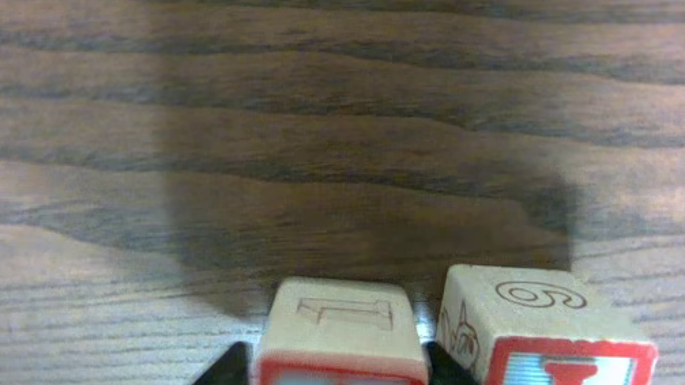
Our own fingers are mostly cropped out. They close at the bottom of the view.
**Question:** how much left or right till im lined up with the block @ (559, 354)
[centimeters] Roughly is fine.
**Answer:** Something like 4 cm right.

